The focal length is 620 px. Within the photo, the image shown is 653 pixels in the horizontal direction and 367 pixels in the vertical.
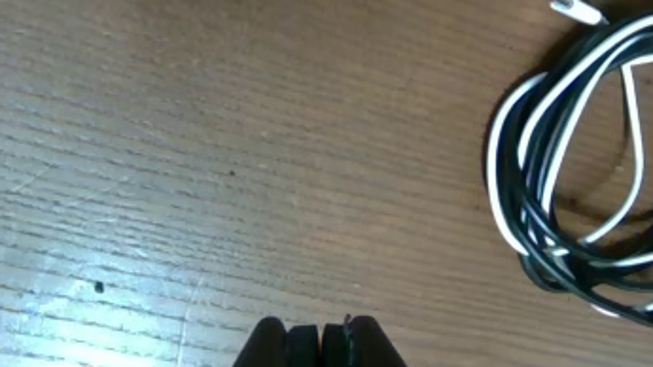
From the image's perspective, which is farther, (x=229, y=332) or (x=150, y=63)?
(x=229, y=332)

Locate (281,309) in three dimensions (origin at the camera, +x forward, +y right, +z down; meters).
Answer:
(0.219, -0.016, 0.044)

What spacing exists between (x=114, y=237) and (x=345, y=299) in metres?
0.08

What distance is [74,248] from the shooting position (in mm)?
189

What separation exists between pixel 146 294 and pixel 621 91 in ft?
0.62

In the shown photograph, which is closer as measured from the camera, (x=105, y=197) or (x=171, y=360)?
(x=105, y=197)

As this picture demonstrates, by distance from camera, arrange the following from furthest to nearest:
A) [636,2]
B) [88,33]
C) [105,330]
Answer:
[636,2]
[105,330]
[88,33]

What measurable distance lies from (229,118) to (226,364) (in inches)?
3.43

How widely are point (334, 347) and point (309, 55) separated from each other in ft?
0.41

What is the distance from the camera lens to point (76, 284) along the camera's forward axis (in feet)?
0.63

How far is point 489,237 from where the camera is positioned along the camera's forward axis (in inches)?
9.35

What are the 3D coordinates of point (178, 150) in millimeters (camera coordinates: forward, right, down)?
(190, -46, -10)

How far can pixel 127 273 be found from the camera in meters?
0.20

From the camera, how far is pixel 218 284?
208 mm

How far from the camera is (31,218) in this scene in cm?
18.3

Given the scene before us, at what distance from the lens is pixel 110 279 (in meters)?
0.20

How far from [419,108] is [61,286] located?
5.11 inches

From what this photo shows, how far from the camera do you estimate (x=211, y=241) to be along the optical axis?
0.20 metres

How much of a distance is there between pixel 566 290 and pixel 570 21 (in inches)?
4.12

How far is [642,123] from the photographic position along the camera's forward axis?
244mm

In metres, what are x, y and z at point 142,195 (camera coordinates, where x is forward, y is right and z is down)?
(0.191, -0.057, 0.004)

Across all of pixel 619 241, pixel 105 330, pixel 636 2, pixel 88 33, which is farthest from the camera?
pixel 619 241
